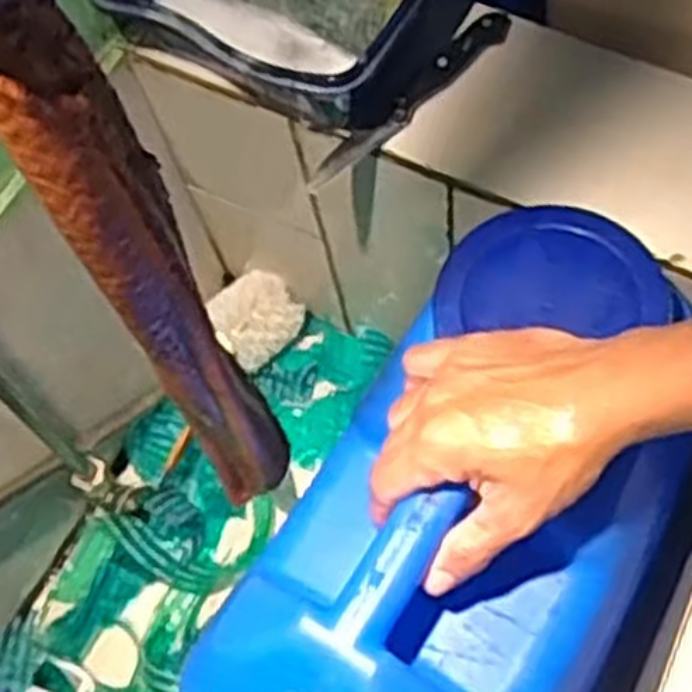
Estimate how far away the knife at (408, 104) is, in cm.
70.4
